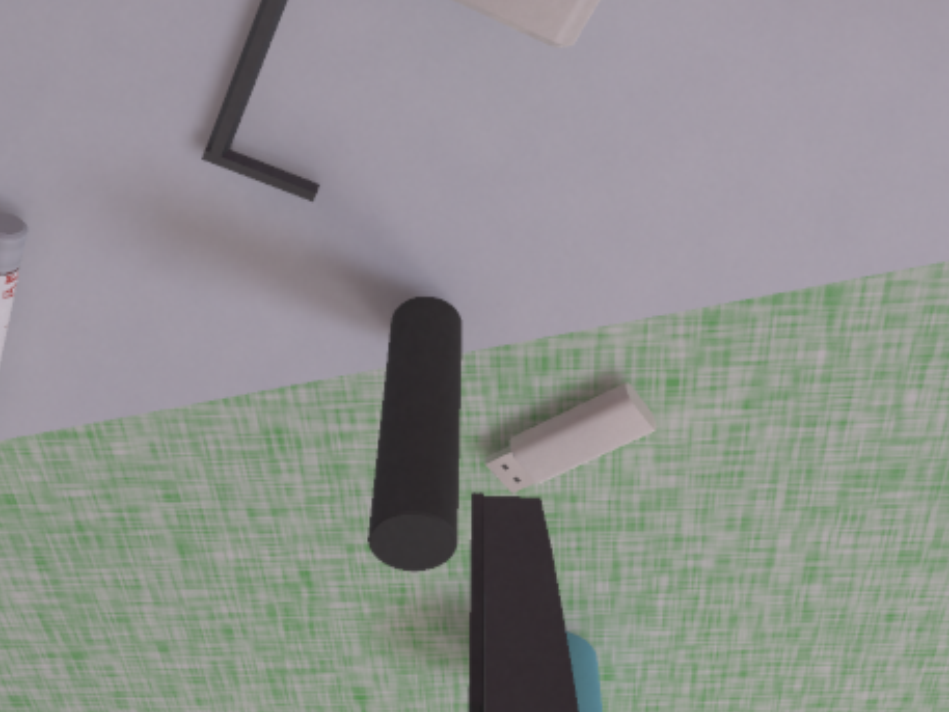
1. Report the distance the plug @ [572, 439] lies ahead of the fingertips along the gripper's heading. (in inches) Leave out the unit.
4.9
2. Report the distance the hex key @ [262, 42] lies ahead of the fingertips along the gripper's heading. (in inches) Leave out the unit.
5.2
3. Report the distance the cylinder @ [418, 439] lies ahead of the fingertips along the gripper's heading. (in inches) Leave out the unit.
3.2
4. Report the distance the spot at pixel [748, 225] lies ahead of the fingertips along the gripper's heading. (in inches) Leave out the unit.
5.3
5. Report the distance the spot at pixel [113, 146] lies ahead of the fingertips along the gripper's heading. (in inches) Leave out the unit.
5.3
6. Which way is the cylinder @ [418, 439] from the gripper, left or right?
right
